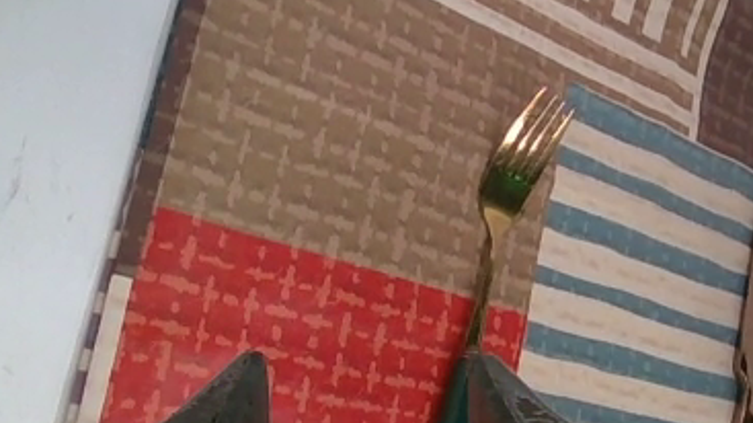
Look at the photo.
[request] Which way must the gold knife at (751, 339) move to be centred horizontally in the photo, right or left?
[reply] Left.
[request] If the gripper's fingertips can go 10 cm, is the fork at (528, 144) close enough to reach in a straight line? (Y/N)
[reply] N.
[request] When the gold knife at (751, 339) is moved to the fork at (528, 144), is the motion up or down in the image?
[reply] Up.
